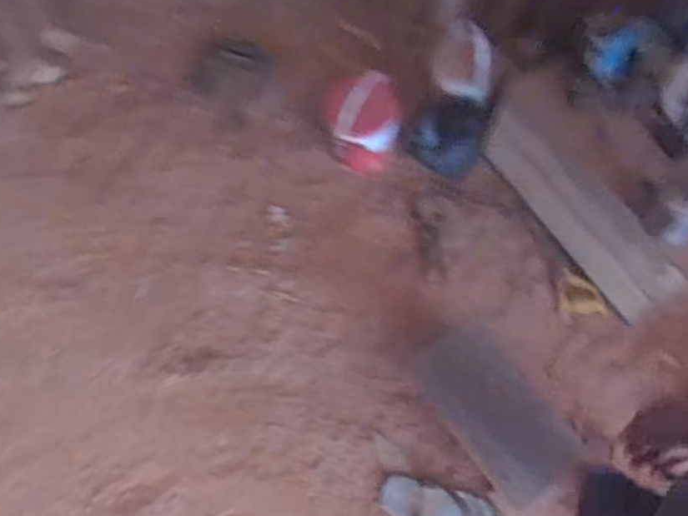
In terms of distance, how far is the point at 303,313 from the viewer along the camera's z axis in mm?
1400

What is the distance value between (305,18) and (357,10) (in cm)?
18.5

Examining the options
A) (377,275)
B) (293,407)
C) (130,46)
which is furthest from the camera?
(130,46)

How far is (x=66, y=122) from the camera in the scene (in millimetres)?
1521

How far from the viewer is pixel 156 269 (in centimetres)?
147.1

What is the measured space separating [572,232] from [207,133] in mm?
961

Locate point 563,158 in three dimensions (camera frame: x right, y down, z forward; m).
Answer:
(0.539, -0.244, 1.434)

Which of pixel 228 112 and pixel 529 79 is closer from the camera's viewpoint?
pixel 529 79

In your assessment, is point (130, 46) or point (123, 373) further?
point (130, 46)

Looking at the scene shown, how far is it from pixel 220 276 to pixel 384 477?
592 mm

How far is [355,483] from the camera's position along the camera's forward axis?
1.249 metres

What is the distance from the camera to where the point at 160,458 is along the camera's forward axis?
125.8cm

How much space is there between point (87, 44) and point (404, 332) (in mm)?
1158

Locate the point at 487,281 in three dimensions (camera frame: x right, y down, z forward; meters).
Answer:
(0.360, 0.059, 1.465)

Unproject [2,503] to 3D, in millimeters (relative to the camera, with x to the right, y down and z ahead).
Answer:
(-703, 504, 1216)

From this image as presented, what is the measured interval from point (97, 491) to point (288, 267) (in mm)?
637

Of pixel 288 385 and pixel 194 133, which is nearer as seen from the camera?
pixel 288 385

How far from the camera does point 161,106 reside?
1.563 meters

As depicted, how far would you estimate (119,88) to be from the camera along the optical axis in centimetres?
156.5

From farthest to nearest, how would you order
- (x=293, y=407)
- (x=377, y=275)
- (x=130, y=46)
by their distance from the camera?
(x=130, y=46), (x=377, y=275), (x=293, y=407)

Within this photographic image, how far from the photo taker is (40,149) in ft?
4.899

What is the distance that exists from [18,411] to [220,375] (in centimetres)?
43.0

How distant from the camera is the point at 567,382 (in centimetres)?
138.7
